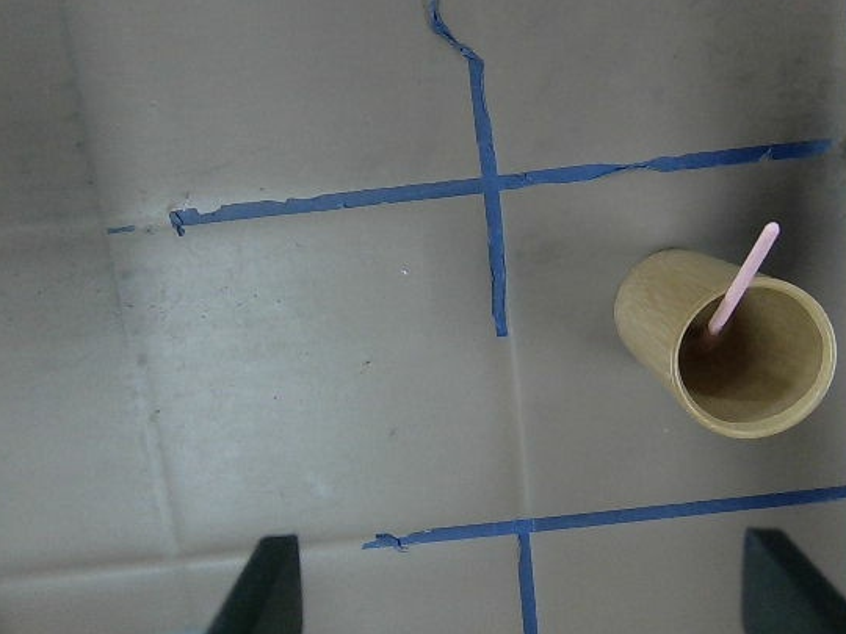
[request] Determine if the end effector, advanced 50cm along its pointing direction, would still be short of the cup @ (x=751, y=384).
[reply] no
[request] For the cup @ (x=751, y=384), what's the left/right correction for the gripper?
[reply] Close to 5.9in right.
